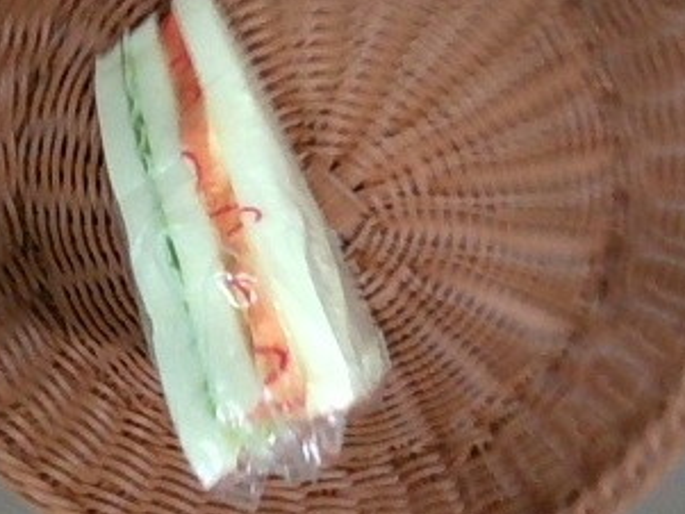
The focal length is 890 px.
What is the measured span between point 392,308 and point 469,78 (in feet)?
0.29

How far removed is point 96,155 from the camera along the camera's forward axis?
1.041ft

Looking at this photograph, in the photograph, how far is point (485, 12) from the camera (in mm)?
309

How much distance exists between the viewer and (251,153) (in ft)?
0.82

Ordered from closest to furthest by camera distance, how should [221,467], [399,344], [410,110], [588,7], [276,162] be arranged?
1. [221,467]
2. [276,162]
3. [588,7]
4. [410,110]
5. [399,344]

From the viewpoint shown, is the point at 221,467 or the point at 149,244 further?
the point at 149,244

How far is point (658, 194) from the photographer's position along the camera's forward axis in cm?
31.1

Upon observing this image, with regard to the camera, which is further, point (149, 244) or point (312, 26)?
point (312, 26)

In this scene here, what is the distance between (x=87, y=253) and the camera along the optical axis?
0.33 meters

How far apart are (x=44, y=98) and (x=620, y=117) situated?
0.20 m

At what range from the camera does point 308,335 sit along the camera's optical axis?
22.7cm

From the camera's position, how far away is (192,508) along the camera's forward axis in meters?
0.34

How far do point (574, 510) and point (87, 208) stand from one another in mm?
206

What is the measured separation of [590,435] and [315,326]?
0.14 meters

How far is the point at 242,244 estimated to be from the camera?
0.782ft

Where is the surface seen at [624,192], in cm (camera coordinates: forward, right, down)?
(32.0, 9.8, -2.2)

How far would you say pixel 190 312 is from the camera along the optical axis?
0.24 m

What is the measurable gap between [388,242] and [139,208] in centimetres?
10.6

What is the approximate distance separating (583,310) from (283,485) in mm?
134

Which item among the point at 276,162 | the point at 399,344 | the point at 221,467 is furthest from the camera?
the point at 399,344

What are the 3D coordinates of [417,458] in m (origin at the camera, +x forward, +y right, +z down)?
(0.348, 0.029, 0.080)

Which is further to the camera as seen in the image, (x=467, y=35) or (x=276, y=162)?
(x=467, y=35)

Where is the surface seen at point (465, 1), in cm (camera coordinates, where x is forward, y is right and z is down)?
(30.9, 4.1, -8.6)
